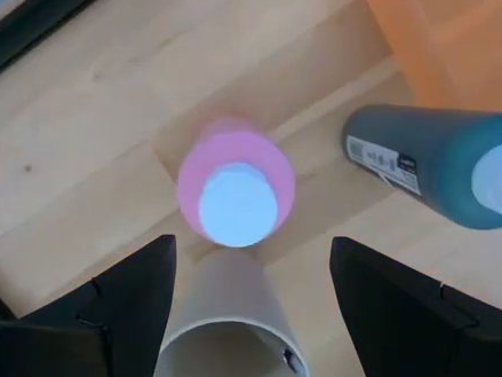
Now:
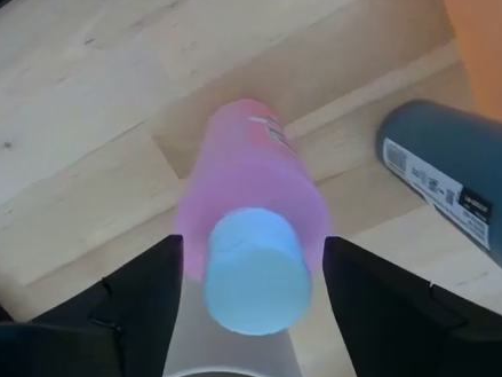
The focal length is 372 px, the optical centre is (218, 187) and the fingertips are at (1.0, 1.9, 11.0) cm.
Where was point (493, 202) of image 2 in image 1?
[417, 157]
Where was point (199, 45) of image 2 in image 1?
[189, 72]
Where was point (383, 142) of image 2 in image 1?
[346, 140]
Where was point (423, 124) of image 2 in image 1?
[373, 118]
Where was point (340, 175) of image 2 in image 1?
[316, 174]
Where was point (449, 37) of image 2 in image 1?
[388, 53]
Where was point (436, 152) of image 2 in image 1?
[380, 135]
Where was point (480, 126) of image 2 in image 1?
[411, 111]
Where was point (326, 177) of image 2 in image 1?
[304, 174]
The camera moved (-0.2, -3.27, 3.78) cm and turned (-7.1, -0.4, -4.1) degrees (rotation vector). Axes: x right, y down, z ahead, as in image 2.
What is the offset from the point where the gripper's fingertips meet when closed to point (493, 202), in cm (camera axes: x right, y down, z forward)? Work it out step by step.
In image 1: (417, 157)
Lens distortion: small
Corrected for the turn = (417, 157) rotated by (7.1, 0.4, 4.1) degrees = (427, 125)
Parallax in y = 125 - 202 = -77 px
Pixels from centre = 125 - 187 = -62 px
Depth = (focal length * move down - pixels from centre * move ahead) / parallax = (372 * (-3.27) - (-62) * 3.78) / (-77) = (-1216.44 - (-234.36)) / (-77) = -982.08 / (-77) = 12.8 cm
Right of the camera = (x - centre x) * depth / focal length = (493 - 218) * 12.8 / 372 = 9.5 cm
Down from the camera = (y - centre y) * depth / focal length = (202 - 187) * 12.8 / 372 = 0.5 cm
From the fingertips = (right, down, depth) - fingertips = (9.5, 0.5, 12.8) - (1.0, 1.9, 11.0) = (8.5, -1.4, 1.8) cm
Between the fingers? no
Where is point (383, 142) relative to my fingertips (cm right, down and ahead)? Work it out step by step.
In image 1: (346, 140)
Lens distortion: small
Corrected for the turn = (346, 140) rotated by (7.1, 0.4, 4.1) degrees = (357, 102)
Parallax in y = 102 - 142 = -40 px
Pixels from centre = 102 - 187 = -85 px
Depth = (focal length * move down - pixels from centre * move ahead) / parallax = (372 * (-3.27) - (-85) * 3.78) / (-40) = (-1216.44 - (-321.3)) / (-40) = -895.14 / (-40) = 22.4 cm
Right of the camera = (x - centre x) * depth / focal length = (383 - 218) * 22.4 / 372 = 9.9 cm
Down from the camera = (y - centre y) * depth / focal length = (142 - 187) * 22.4 / 372 = -2.7 cm
From the fingertips = (right, down, depth) - fingertips = (9.9, -2.7, 22.4) - (1.0, 1.9, 11.0) = (8.9, -4.6, 11.4) cm
Between the fingers? no
